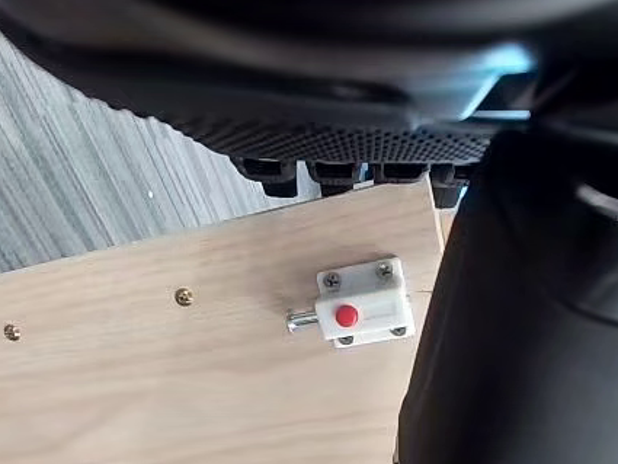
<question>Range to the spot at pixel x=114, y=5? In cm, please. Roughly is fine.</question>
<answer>~5 cm</answer>
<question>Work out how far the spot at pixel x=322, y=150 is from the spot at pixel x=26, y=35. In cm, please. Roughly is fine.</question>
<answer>~4 cm</answer>
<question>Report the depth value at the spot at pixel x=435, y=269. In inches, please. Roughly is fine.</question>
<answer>~7 in</answer>
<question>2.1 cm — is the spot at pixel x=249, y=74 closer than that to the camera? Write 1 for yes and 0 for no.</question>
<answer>0</answer>
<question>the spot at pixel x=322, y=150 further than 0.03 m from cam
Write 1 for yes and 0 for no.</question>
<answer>1</answer>
